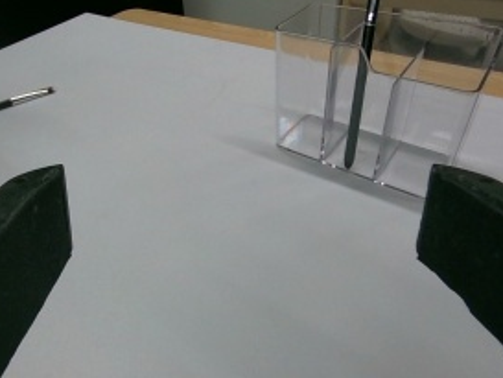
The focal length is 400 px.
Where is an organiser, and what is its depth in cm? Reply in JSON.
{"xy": [426, 69], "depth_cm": 27.9}
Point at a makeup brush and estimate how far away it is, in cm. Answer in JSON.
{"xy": [356, 129], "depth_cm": 27.6}
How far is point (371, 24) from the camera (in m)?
0.276
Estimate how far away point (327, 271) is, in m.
0.234
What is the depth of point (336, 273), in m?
0.232
